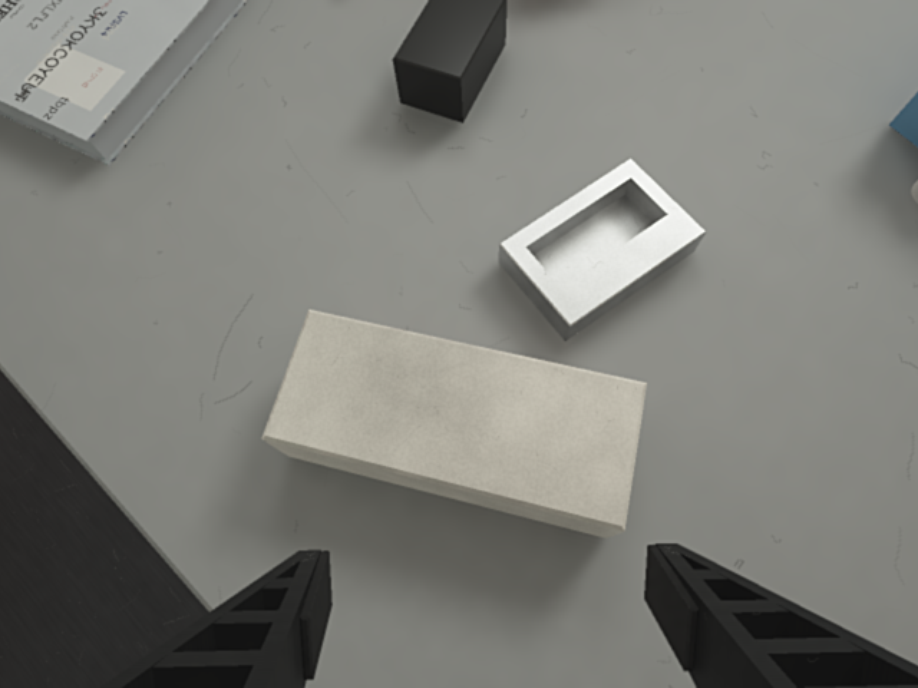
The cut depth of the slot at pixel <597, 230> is 1 cm.
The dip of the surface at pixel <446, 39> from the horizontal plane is 0 deg.
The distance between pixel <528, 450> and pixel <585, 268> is 8 cm.
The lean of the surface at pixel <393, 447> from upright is 90 deg.
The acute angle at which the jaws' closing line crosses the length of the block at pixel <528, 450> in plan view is 16 deg.
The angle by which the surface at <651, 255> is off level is 1 deg.
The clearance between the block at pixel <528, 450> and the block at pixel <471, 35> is 11 cm.
